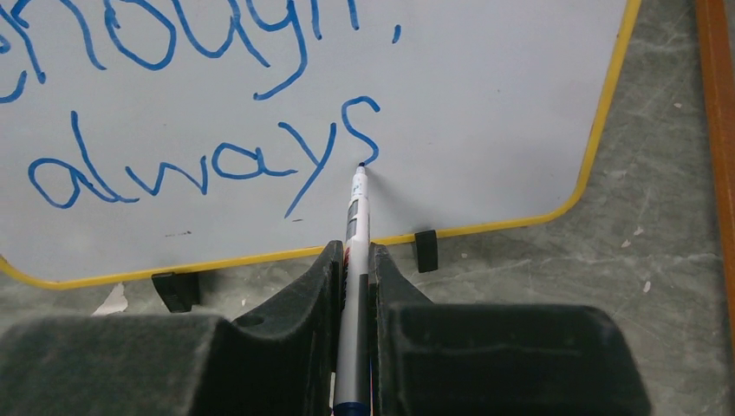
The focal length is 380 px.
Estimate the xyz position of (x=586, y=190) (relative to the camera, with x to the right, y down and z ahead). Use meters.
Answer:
(0.157, -0.012, 0.278)

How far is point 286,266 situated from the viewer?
25.9 centimetres

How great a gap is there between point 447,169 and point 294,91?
0.301ft

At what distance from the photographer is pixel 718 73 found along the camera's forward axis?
27.9cm

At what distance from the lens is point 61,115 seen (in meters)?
0.172

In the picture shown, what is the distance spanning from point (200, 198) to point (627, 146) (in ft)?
1.002

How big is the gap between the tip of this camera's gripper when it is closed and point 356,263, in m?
0.014

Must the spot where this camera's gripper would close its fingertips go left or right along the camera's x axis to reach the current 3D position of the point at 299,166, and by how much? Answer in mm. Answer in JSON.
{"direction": "left", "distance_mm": 34}

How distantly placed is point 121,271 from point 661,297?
354 millimetres

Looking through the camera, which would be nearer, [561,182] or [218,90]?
[218,90]

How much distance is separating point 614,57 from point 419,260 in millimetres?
152

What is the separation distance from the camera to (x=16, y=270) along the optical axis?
0.720ft

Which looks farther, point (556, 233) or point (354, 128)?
point (556, 233)

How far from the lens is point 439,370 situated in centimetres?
3.2

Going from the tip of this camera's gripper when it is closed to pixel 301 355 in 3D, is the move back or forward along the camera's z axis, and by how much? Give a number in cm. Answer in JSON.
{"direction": "back", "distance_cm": 8.5}

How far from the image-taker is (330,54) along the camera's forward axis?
6.64 inches

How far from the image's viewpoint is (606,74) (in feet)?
0.614

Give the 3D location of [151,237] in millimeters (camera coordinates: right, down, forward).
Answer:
(-129, 18, 216)

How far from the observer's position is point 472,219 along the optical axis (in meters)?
0.233

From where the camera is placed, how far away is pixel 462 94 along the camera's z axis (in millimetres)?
186

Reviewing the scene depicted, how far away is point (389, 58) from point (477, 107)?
0.171ft

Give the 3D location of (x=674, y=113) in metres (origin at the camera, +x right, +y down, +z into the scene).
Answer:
(0.239, -0.073, 0.297)

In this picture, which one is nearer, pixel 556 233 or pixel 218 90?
pixel 218 90

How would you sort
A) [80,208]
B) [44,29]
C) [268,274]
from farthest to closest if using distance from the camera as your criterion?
1. [268,274]
2. [80,208]
3. [44,29]

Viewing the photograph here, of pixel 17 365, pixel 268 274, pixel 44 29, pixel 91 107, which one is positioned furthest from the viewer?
pixel 268 274

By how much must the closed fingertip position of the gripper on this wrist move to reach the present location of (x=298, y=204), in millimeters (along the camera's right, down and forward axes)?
(-38, -19, 65)

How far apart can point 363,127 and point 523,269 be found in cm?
15.4
